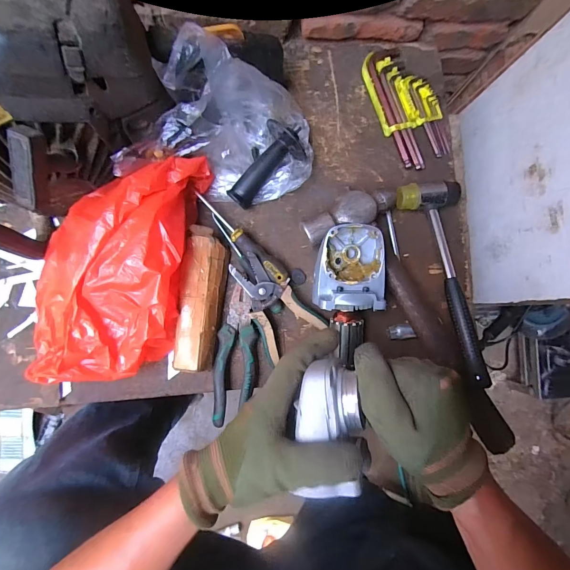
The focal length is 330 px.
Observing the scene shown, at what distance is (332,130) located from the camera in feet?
1.548

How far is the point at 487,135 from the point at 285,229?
38.6 cm

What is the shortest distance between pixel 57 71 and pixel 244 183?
0.207 meters

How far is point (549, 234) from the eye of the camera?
426mm

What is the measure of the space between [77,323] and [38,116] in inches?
8.07

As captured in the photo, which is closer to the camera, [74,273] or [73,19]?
[73,19]

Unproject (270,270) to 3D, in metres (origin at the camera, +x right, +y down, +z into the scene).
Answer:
(-0.019, -0.018, 0.423)

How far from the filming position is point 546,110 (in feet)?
1.458

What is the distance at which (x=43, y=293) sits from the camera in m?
0.387

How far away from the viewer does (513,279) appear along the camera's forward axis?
0.479 metres

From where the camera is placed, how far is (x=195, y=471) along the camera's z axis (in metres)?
0.253

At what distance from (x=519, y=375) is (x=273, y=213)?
47.82 inches

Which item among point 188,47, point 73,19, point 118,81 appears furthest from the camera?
point 188,47

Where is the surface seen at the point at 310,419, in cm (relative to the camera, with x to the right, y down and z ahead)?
(2.0, 10.5, 25.3)

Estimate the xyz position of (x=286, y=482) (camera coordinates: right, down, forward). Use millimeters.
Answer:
(1, 139, 227)

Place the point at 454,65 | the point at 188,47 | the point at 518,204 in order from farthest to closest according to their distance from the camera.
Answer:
the point at 454,65 → the point at 518,204 → the point at 188,47

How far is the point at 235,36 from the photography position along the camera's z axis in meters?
0.369

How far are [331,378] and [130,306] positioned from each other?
0.807 feet

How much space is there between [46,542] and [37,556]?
10 mm

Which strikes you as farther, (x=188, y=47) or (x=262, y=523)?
(x=262, y=523)

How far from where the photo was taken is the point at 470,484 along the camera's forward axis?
0.790ft

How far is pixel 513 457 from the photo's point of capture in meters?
1.235
